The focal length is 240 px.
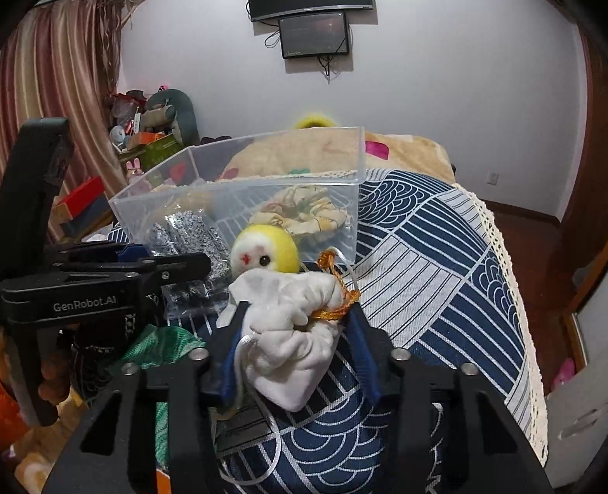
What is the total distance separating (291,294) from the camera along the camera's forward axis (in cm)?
10.8

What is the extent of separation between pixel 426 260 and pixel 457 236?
0.042 meters

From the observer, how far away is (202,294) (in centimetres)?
15.6

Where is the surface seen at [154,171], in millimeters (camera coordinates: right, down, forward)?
(-190, -98, 254)

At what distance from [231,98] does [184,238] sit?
5.411ft

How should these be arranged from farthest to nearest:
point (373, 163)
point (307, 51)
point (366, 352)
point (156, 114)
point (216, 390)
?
point (156, 114), point (307, 51), point (373, 163), point (366, 352), point (216, 390)

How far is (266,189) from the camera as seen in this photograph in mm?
150

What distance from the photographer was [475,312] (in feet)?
0.396

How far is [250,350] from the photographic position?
91 mm

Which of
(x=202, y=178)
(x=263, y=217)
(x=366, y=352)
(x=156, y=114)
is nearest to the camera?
(x=366, y=352)

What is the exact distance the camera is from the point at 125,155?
1.276 m

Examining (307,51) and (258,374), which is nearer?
(258,374)

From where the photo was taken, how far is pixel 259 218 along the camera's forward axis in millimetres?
168

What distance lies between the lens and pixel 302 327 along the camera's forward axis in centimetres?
10.7

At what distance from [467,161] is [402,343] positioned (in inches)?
66.13

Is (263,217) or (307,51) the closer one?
(263,217)

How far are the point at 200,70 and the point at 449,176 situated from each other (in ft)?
5.581

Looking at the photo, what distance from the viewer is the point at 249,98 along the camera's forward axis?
4.491ft

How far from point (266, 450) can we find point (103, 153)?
6.569ft

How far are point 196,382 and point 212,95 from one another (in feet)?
6.056

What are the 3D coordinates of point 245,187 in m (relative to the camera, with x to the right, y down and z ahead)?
(-0.038, -0.039, 0.152)

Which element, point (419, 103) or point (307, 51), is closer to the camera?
point (307, 51)

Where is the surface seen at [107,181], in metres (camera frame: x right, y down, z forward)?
(-1.473, -0.501, 1.313)
